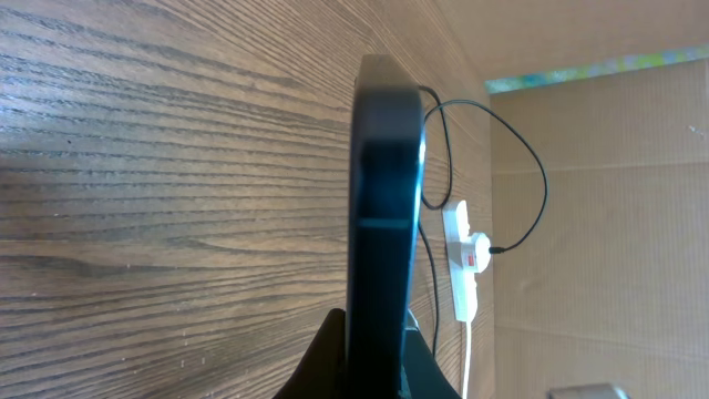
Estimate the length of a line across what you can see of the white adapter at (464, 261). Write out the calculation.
Physical size ≈ 6.6 cm
Endpoints: (448, 263), (490, 258)
Size in the image = √((490 − 448)² + (263 − 258)²) = 42 px
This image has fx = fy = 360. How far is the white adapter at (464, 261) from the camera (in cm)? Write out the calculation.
Distance = focal length × physical size ÷ size in the image = 360 × 6.6 ÷ 42 = 56.6 cm
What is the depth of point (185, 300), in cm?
19.3
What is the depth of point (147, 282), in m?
0.176
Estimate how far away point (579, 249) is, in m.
0.846
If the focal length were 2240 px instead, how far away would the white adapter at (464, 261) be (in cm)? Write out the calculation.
Distance = focal length × physical size ÷ size in the image = 2240 × 6.6 ÷ 42 = 352.0 cm
